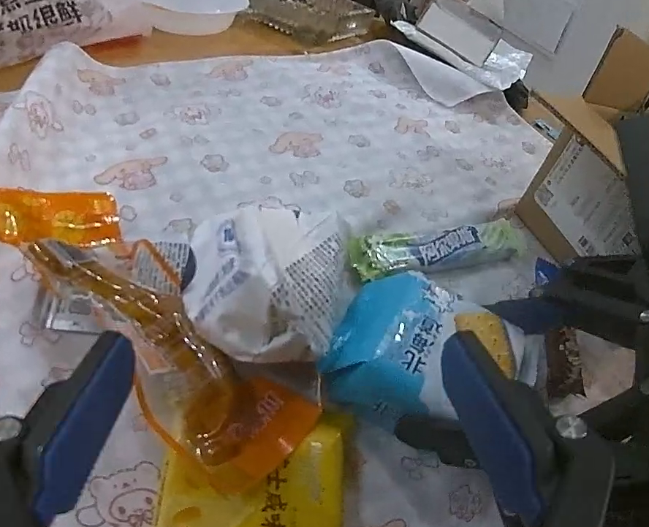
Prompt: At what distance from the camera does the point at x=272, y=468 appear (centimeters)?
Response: 15.9 cm from the camera.

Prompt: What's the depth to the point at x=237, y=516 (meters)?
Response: 0.145 m, roughly.

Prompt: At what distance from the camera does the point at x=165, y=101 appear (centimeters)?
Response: That's 34.3 cm.

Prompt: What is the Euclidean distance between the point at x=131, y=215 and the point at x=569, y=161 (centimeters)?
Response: It's about 31.5 cm.

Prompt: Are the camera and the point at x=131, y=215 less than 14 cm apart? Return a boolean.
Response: False

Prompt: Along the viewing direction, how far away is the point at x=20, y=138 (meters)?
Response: Somewhere near 0.236 m.

